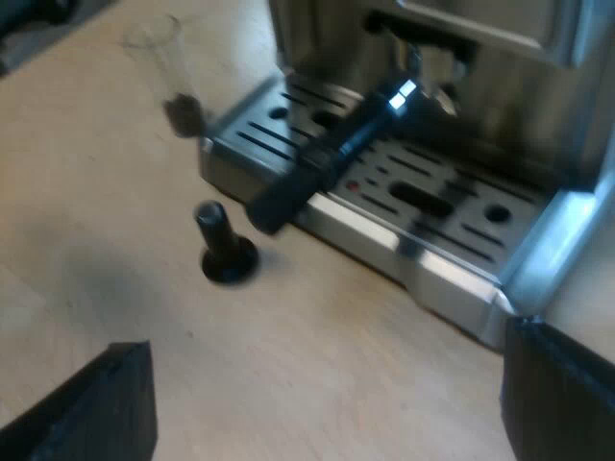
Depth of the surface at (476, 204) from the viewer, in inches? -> Roughly 18 inches.
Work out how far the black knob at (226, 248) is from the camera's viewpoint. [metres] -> Roughly 0.48 metres.
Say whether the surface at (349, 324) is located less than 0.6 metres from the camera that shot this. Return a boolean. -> True
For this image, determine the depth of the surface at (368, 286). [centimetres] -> Roughly 48 centimetres.
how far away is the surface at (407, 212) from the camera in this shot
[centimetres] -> Roughly 45 centimetres.
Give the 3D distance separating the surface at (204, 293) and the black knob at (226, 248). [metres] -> Roughly 0.05 metres.
